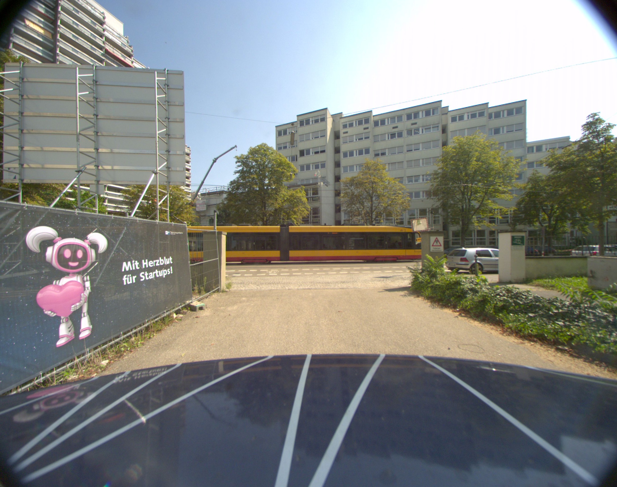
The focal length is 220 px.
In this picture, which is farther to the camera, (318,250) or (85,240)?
(318,250)

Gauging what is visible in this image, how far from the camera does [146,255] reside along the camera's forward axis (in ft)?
12.6

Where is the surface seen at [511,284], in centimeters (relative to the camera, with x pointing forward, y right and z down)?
(756, 704, 136)

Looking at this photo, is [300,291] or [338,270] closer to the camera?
[300,291]

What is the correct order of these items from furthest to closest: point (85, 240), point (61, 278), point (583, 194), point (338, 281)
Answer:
point (583, 194) > point (338, 281) > point (85, 240) > point (61, 278)

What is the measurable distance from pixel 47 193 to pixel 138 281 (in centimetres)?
1373

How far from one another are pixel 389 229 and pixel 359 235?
2773 mm

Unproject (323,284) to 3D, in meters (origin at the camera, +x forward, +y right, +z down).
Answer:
(9.05, 0.56, 1.63)

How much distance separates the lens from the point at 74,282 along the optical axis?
8.73 feet

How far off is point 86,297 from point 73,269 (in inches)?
15.5

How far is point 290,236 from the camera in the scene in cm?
1870

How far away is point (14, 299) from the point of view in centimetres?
210

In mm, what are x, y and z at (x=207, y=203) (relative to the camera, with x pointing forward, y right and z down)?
(41357, -19459, -8155)

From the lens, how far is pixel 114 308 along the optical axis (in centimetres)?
316

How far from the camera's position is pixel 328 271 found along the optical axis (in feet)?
45.8

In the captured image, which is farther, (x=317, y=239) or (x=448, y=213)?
(x=448, y=213)

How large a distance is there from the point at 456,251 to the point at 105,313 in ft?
48.1

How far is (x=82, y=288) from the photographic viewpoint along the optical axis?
2761 millimetres

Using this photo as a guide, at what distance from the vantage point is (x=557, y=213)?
30883mm

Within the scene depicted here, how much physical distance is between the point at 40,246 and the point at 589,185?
918 inches

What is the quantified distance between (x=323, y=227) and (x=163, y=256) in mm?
15383

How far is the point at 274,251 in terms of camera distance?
61.1ft

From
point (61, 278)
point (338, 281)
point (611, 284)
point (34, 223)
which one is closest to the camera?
point (34, 223)
